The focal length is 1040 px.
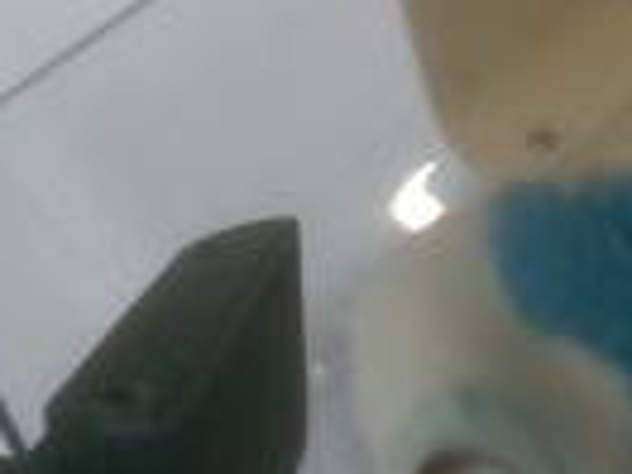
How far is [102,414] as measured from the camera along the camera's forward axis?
2.80 inches

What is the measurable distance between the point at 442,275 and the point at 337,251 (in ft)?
0.094

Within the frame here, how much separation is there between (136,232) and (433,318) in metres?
0.071

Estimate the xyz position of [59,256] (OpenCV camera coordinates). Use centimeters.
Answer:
(-5.1, 0.4, 22.4)

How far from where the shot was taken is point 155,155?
0.232m

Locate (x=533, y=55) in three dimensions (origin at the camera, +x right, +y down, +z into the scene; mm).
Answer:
(41, -34, 190)

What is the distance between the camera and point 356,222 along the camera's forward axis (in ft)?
0.685

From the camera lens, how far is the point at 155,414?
0.233ft

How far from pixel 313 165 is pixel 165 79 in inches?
1.80

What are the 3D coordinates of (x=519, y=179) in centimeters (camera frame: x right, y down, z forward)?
(3.9, -1.1, 19.5)

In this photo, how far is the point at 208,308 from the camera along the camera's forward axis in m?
0.086

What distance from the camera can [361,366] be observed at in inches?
7.18

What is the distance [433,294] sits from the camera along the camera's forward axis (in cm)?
18.4

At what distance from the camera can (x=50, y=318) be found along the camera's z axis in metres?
0.216

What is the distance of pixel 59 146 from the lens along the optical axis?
0.240 metres
